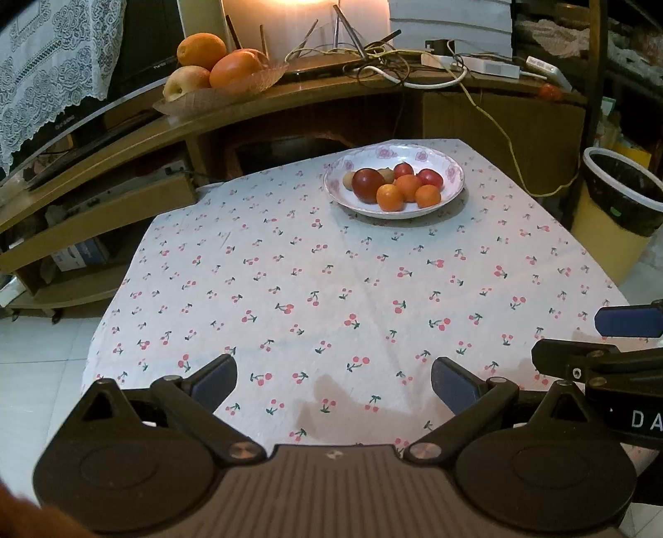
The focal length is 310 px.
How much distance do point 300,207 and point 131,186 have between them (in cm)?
34.0

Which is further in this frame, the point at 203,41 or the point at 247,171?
the point at 247,171

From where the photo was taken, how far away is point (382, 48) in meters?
0.51

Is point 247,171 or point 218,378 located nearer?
point 218,378

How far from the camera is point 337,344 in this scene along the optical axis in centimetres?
25.3

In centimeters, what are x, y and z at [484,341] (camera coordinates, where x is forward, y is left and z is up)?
(23.0, -12.4, -4.5)

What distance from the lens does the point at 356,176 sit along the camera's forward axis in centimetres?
35.5

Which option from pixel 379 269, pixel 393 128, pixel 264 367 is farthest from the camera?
pixel 393 128

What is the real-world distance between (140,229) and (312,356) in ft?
2.29

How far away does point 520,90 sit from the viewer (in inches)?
17.09

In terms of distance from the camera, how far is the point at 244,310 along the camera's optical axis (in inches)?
11.49

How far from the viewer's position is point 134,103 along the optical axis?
1.914 ft

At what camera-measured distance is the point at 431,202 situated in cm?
32.8

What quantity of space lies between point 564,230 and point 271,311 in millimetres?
353

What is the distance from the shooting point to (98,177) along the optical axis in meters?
0.48

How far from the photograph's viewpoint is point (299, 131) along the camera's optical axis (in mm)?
505

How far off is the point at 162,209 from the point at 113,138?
0.27 metres

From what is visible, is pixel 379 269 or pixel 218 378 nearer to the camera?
pixel 218 378

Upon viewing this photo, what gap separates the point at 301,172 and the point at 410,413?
0.40 metres

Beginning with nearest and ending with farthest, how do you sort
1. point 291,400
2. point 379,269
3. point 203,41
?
point 291,400 < point 379,269 < point 203,41

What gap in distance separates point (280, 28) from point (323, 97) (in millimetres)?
428

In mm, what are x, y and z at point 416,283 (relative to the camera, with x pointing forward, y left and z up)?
(284, -78, 3)

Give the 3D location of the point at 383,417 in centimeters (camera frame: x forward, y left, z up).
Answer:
(20.5, -3.5, -9.3)
